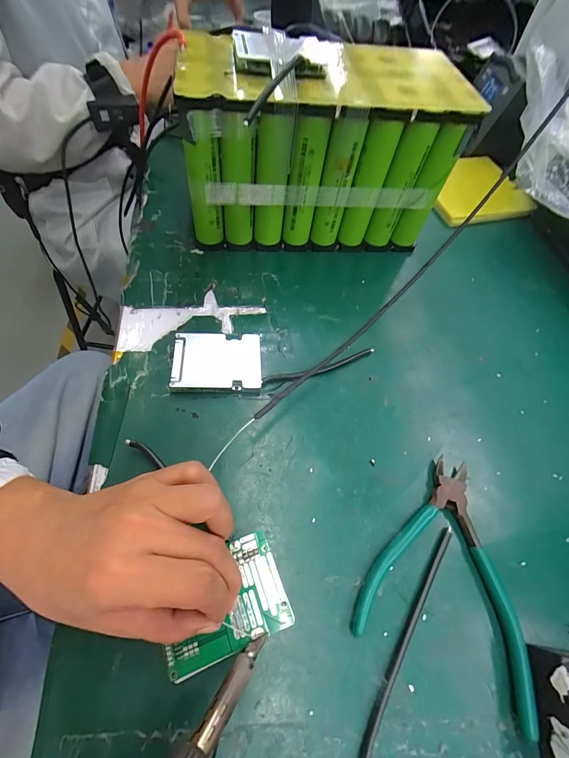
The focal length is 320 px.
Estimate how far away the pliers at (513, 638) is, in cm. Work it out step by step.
Edges: (349, 625), (539, 738)
Actual span parallel to the image plane ≈ 15.8 cm
Apparent span = √((539 - 349)² + (738 - 625)²) = 221 px
Distance = focal length · actual span / apparent span = 320 · 15.8 / 221 = 22.9 cm
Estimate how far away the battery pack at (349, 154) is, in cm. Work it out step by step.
Edges: (177, 108), (489, 108)
Actual span parallel to the image plane ≈ 35.8 cm
Apparent span = 489 - 177 = 312 px
Distance = focal length · actual span / apparent span = 320 · 35.8 / 312 = 36.7 cm
